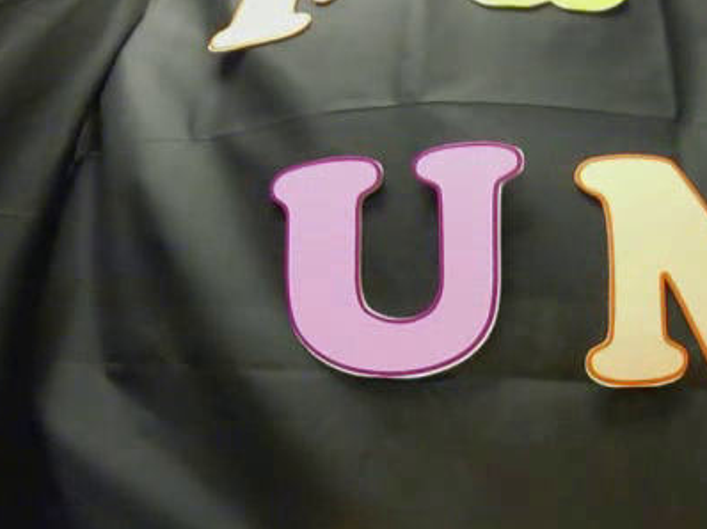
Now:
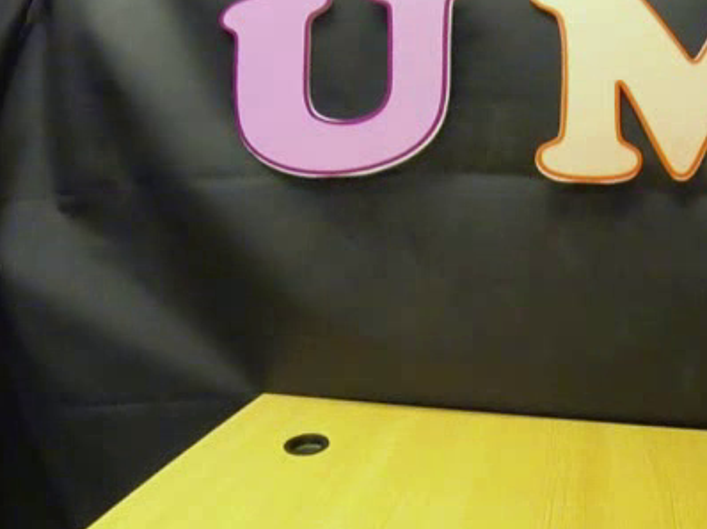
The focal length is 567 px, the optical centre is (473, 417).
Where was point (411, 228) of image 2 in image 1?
[462, 429]
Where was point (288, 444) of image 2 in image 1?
out of view
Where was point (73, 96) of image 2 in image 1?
[123, 253]
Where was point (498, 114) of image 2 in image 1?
[546, 312]
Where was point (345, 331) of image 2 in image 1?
[395, 527]
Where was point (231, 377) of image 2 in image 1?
out of view
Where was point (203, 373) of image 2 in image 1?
out of view
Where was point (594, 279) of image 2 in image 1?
[642, 477]
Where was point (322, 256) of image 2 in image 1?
[373, 453]
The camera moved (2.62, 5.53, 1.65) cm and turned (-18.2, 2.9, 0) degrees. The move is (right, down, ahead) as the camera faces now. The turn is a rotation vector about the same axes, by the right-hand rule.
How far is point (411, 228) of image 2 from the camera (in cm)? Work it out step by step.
In image 1: (462, 429)
Lens distortion: too large to triangulate
Depth ≈ 61.5 cm
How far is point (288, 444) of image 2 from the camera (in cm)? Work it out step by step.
In image 1: out of view, so can't triangulate
Depth ≈ 61.7 cm
